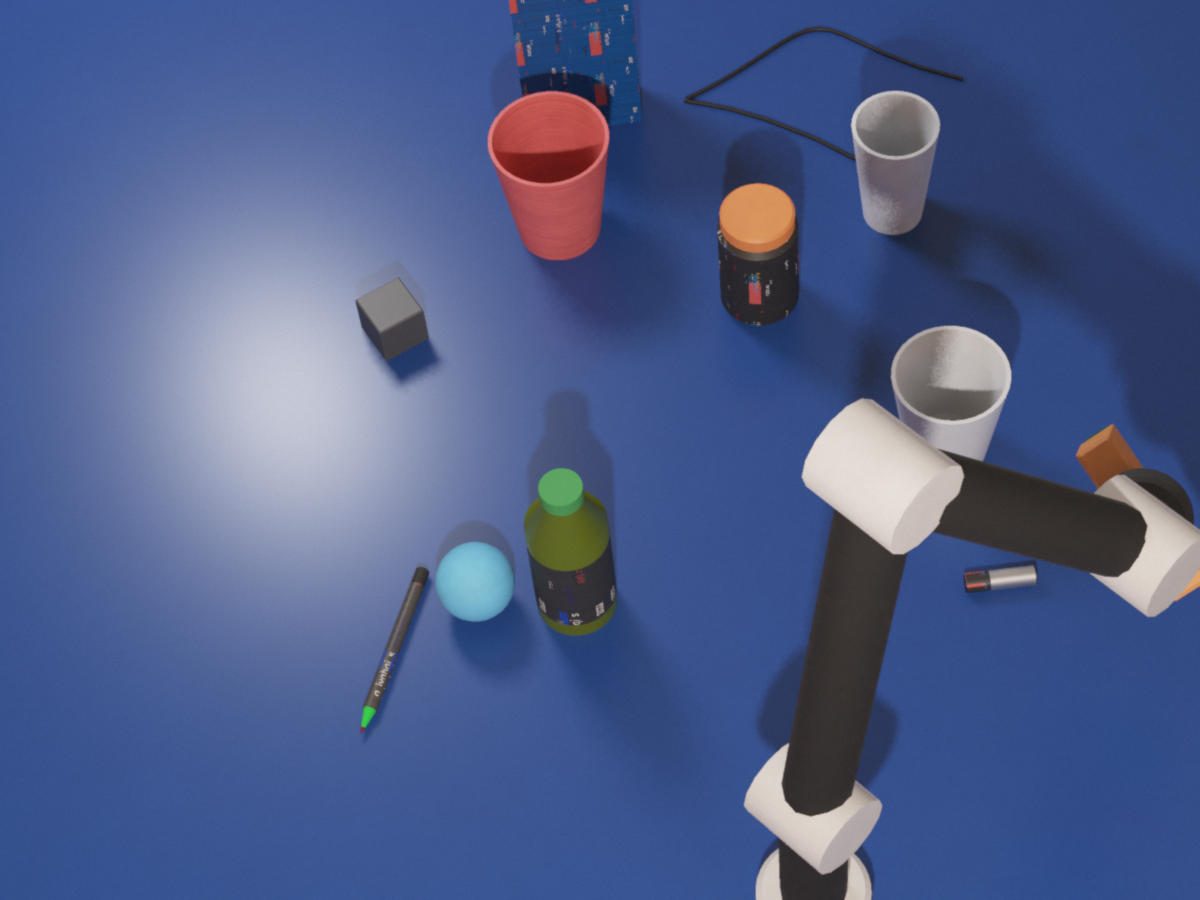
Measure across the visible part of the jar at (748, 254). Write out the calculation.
True span ≈ 5.9 cm
Endpoints: (718, 254), (798, 254)
Apparent span = 798 - 718 = 80 px
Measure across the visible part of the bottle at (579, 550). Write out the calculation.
True span ≈ 5.8 cm
Endpoints: (528, 557), (611, 546)
Apparent span = √((611 - 528)² + (557 - 546)²) = 84 px
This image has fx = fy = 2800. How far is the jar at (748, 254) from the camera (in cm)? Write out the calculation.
Depth = focal length · true span / apparent span = 2800 · 5.9 / 80 = 206.5 cm
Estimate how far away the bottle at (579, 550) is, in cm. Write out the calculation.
Depth = focal length · true span / apparent span = 2800 · 5.8 / 84 = 193.3 cm
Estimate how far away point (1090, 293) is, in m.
2.132
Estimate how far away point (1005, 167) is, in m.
2.203
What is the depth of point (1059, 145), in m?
2.211
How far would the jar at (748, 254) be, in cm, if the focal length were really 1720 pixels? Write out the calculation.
Depth = focal length · true span / apparent span = 1720 · 5.9 / 80 = 126.8 cm
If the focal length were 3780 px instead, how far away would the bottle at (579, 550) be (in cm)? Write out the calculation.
Depth = focal length · true span / apparent span = 3780 · 5.8 / 84 = 261.0 cm
